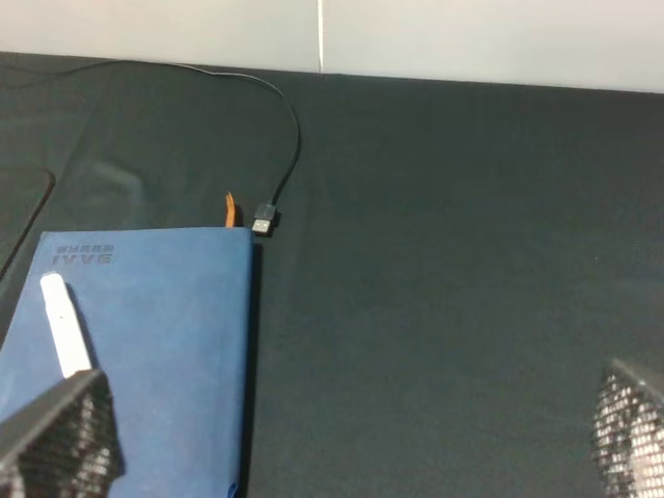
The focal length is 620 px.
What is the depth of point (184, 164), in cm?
53.1
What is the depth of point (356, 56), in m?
0.625
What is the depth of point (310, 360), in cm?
39.5
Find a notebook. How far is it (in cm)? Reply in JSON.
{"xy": [166, 341], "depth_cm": 38.4}
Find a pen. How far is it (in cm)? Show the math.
Position in the image: (64, 321)
Endpoints: (50, 327), (78, 320)
Apparent size = √((78 - 50)² + (327 - 320)²) = 29 px
Physical size ≈ 1.8 cm
Depth = focal length × physical size / apparent size = 620 × 1.8 / 29 = 38.5 cm
